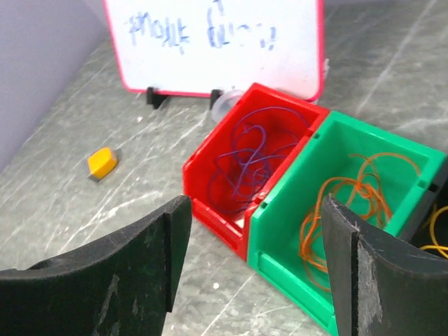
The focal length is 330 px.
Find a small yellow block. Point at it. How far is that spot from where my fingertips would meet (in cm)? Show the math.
Where the fingertips would meet: pixel (255, 204), depth ~ 14.9 cm
Small yellow block: pixel (101, 162), depth ~ 55.7 cm
Forward = object depth - fingertip depth = 55.7 - 14.9 = 40.8 cm
Right of the fingertips ~ -27.6 cm
Down from the fingertips ~ -1.9 cm
Straight-line distance = sqrt(forward**2 + right**2 + down**2) = sqrt(40.8**2 + (-27.6)**2 + (-1.9)**2) = 49.3 cm
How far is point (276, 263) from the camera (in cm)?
32.4
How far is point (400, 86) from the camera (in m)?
0.431
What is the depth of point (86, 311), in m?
0.064
